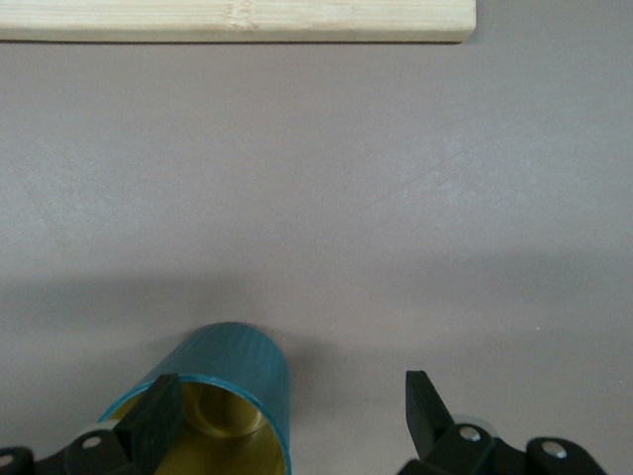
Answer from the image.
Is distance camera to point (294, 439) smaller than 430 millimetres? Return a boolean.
true

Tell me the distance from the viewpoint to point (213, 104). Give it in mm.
235 millimetres

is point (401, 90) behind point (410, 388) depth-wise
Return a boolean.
true

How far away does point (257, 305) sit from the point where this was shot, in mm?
239 millimetres

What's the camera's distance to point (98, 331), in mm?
235 millimetres

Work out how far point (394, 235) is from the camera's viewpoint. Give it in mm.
242 millimetres

